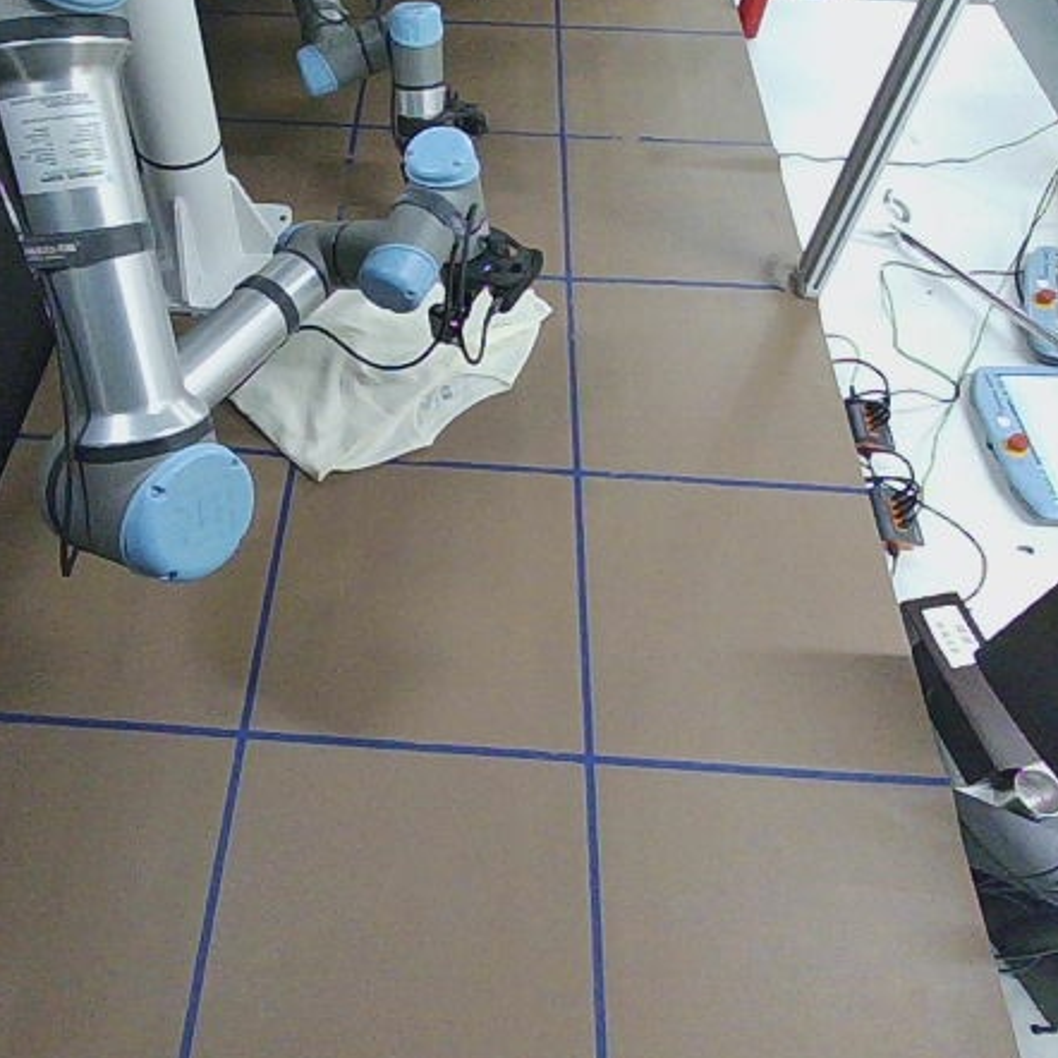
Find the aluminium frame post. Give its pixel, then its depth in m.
(898, 111), 1.159 m
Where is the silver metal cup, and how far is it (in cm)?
(1037, 793), 106.2 cm
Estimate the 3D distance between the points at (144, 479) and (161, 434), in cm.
3.7
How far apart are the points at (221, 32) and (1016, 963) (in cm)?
205.3
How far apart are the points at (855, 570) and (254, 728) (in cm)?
78.5
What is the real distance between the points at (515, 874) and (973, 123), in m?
1.884
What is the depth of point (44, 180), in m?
0.616
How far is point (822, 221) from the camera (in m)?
1.340
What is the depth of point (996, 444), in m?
1.361
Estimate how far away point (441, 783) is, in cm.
98.7
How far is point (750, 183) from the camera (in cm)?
161.3
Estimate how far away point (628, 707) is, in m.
1.037
